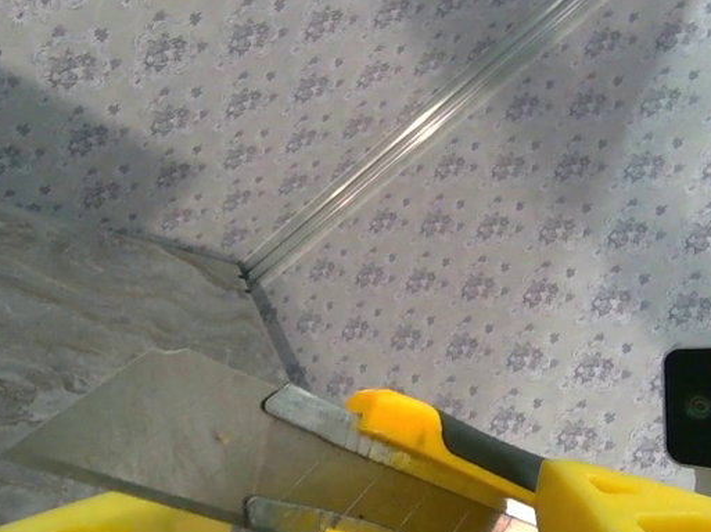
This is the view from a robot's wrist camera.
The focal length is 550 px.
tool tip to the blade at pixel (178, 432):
4 centimeters.
